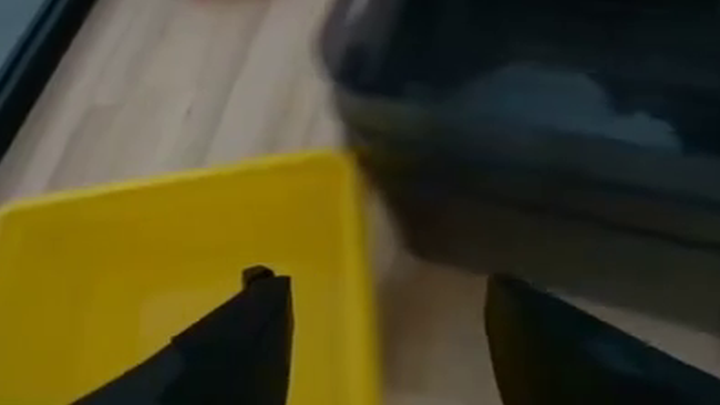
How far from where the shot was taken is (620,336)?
0.08 metres

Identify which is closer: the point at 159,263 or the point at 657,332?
the point at 657,332

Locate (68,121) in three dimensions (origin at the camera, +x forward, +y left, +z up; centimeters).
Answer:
(35.1, 17.6, 4.9)

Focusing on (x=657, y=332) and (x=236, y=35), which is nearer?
(x=657, y=332)

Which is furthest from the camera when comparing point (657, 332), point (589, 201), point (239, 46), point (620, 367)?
point (239, 46)

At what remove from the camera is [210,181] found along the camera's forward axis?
0.25 metres

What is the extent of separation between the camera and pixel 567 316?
0.09 m

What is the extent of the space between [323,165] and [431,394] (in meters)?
0.11

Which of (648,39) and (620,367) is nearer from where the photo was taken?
(620,367)

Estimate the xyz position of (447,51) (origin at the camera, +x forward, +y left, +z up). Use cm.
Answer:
(29.3, -4.3, 7.4)

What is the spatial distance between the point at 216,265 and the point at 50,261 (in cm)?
7.6

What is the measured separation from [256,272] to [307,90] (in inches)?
4.38

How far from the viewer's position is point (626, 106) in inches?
11.41

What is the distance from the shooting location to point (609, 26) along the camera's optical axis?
0.929 ft

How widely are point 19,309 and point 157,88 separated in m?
0.16

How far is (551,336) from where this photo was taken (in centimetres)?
8.2

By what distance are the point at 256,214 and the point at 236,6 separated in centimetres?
18.4

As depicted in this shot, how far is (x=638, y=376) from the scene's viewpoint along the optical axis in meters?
0.07

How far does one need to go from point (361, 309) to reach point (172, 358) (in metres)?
0.14

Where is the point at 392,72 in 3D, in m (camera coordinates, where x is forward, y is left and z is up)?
(0.249, -0.014, 0.055)

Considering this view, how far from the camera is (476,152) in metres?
0.17

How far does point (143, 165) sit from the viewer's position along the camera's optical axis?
32.7 centimetres

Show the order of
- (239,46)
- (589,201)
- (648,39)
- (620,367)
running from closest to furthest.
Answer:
(620,367), (589,201), (648,39), (239,46)
